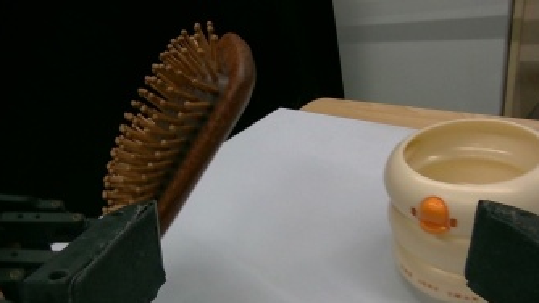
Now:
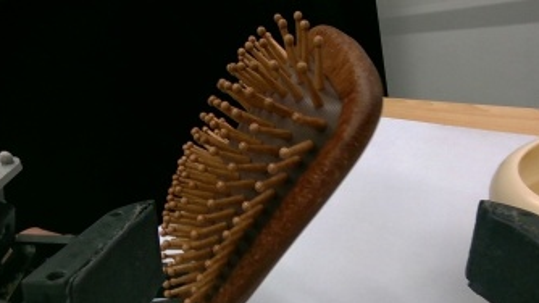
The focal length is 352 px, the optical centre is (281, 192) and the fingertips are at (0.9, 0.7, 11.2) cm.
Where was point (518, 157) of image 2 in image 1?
[407, 142]
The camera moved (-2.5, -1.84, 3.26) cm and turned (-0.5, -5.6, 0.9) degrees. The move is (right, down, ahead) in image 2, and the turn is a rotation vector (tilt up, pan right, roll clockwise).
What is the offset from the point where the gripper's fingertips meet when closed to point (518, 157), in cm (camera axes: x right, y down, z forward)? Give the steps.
In image 1: (407, 142)
Lens distortion: small
Without the rotation = (407, 142) rotated by (0.5, 5.6, -0.9) degrees = (447, 134)
Shift in x = 447 − 518 = -71 px
Pixels from centre = 447 − 281 = 166 px
Depth = (focal length × move right − pixels from centre × move ahead) / shift = (352 × (-2.5) − 166 × 3.26) / (-71) = (-880 − 541.16) / (-71) = -1421.16 / (-71) = 20.0 cm
Right of the camera ≈ 13.6 cm
Down from the camera ≈ -2.1 cm
Offset = (right, down, depth) − fingertips = (13.6, -2.1, 20.0) − (0.9, 0.7, 11.2) = (12.7, -2.8, 8.8) cm
Would closing now pinch that exact spot? no
